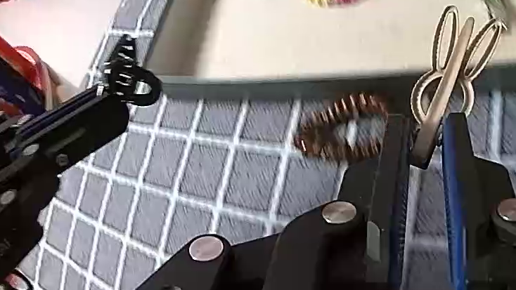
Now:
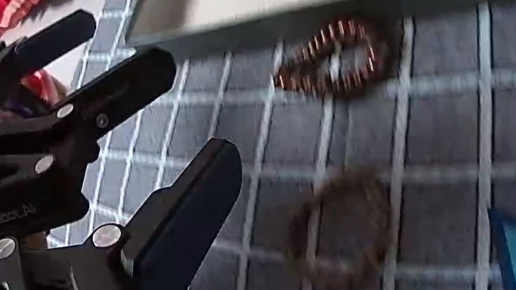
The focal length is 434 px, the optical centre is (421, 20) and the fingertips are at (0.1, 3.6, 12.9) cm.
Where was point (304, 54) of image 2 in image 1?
[323, 117]
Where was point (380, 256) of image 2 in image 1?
out of view
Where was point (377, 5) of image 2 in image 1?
[397, 83]
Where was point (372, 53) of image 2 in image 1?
[388, 124]
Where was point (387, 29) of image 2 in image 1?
[402, 102]
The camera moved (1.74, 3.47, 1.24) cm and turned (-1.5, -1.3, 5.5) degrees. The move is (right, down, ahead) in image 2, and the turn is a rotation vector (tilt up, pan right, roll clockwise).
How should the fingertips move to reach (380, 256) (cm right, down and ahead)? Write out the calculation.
Same point in image 1: out of view, so can't triangulate
Estimated depth: about 16.4 cm
Right of the camera: about -1.7 cm
Down from the camera: about 10.0 cm
From the fingertips = (right, down, depth) - fingertips = (-1.7, 10.0, 16.4) - (0.1, 3.6, 12.9) = (-1.8, 6.4, 3.5) cm
Between the fingers? no
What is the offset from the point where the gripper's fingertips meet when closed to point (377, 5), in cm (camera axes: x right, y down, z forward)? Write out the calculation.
Same point in image 1: (397, 83)
Lens distortion: small
Without the rotation = (397, 83) rotated by (1.5, 1.3, -5.5) degrees = (412, 73)
Disparity in y = 73 - 5 = 68 px
Pixels from centre = 73 - 20 = 53 px
Depth = (focal length * move down - pixels from centre * move ahead) / disparity = (434 * 3.47 - 53 * 1.24) / 68 = (1505.98 - 65.72) / 68 = 1440.26 / 68 = 21.2 cm
Right of the camera = (x - centre x) * depth / focal length = (377 - 421) * 21.2 / 434 = -2.1 cm
Down from the camera = (y - centre y) * depth / focal length = (5 - 20) * 21.2 / 434 = -0.7 cm
From the fingertips = (right, down, depth) - fingertips = (-2.1, -0.7, 21.2) - (0.1, 3.6, 12.9) = (-2.2, -4.3, 8.3) cm
Between the fingers? no
